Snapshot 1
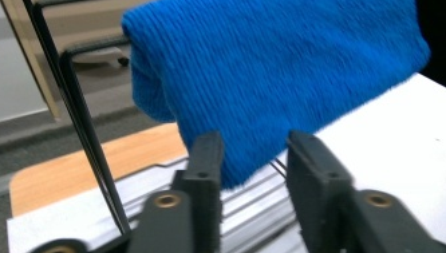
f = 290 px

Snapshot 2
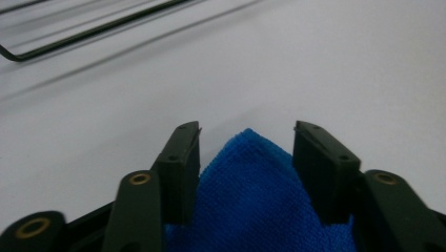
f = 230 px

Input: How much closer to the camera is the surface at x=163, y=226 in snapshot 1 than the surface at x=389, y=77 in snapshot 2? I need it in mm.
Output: 113
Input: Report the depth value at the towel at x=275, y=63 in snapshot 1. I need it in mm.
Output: 141
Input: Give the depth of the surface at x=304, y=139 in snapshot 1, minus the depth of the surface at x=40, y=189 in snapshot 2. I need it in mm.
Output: -24
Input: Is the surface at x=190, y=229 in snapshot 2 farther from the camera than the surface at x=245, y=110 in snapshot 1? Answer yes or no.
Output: No
